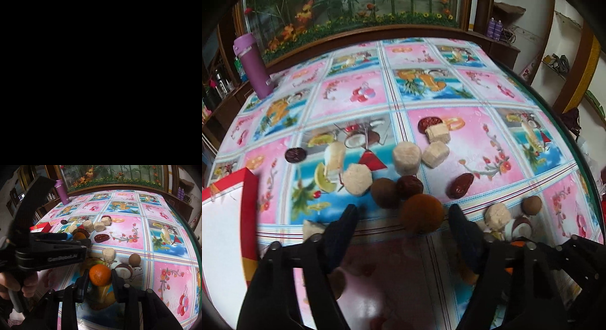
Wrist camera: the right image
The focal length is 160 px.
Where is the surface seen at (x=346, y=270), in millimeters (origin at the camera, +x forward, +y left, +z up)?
(102, 46, -84)

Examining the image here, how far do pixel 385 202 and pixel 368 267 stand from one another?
0.056 m

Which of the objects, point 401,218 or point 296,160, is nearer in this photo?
point 401,218

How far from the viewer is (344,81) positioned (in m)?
0.250

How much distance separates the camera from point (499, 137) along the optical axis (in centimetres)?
17.5

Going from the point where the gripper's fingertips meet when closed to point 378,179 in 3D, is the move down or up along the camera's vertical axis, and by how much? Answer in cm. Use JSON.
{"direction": "up", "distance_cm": 2.5}

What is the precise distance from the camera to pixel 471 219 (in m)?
0.124

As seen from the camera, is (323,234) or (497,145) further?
(497,145)

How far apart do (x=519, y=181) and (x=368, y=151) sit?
175 mm

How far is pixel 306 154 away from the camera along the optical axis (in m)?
0.160

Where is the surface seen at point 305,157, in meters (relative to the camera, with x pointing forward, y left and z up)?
(0.159, 0.115, 0.012)

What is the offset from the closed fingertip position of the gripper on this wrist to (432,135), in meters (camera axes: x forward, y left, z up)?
(0.022, -0.031, 0.067)

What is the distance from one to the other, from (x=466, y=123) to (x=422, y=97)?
0.251 ft

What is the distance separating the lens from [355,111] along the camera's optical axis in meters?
0.198

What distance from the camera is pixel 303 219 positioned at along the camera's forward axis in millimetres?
123

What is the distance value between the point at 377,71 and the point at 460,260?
32.8 cm

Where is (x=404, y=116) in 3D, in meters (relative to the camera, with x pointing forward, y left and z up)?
(0.189, -0.002, 0.063)

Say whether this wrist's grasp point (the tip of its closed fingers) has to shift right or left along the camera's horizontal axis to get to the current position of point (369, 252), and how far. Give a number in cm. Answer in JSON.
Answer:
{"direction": "left", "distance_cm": 2.6}

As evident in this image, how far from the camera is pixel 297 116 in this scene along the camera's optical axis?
0.203 m

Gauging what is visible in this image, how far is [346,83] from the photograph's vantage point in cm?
24.4

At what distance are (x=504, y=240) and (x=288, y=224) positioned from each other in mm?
213

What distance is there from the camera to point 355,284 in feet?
0.313

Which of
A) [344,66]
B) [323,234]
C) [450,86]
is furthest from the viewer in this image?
[344,66]

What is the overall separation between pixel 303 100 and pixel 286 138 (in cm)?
9.4

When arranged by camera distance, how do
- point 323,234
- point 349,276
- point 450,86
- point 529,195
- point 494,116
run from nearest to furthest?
1. point 323,234
2. point 349,276
3. point 529,195
4. point 494,116
5. point 450,86

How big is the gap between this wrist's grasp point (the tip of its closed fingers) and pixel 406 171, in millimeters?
32

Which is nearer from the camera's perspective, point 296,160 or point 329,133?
point 296,160
